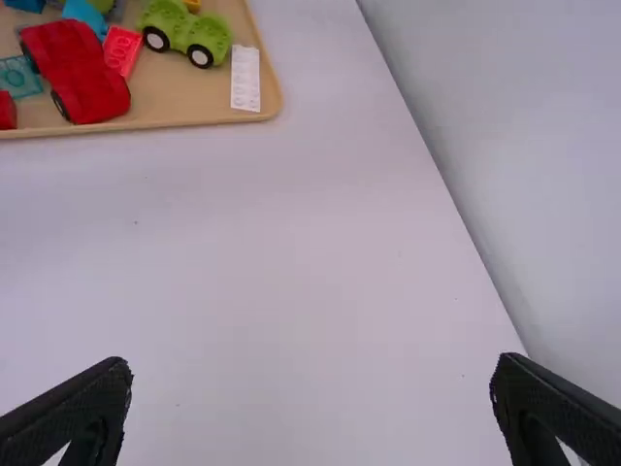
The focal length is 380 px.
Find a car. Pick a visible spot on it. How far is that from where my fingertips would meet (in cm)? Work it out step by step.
Where the fingertips would meet: pixel (314, 377), depth ≈ 9.5 cm
Car: pixel (169, 28), depth ≈ 39.9 cm
Forward = object depth - fingertip depth = 39.9 - 9.5 = 30.4 cm
Right of the fingertips ≈ -15.1 cm
Down from the fingertips ≈ -25.6 cm
Straight-line distance = √(forward² + right² + down²) = √(30.4² + (-15.1)² + (-25.6)²) = 42.5 cm
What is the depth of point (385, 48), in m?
0.566
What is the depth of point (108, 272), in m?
0.308
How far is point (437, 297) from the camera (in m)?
0.393
